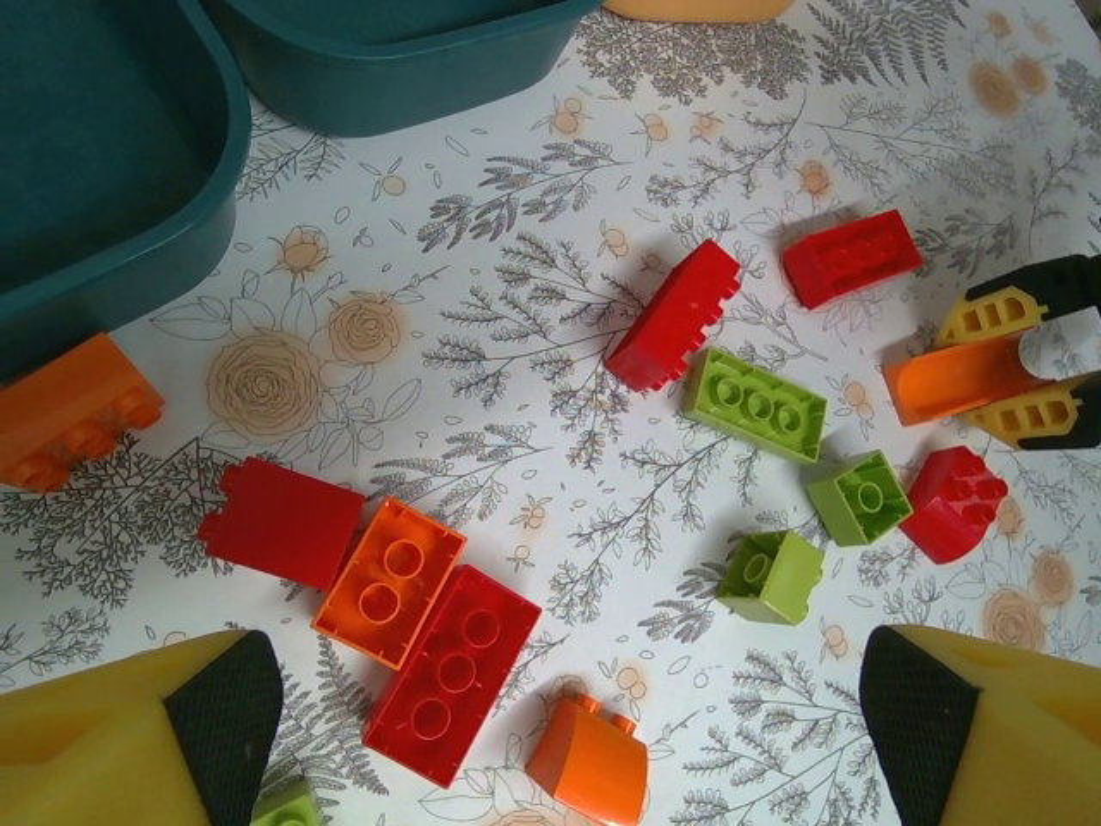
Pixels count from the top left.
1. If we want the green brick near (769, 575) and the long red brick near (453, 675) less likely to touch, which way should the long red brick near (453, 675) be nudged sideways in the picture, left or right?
left
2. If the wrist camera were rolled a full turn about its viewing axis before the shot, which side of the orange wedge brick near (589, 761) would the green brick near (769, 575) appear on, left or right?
right
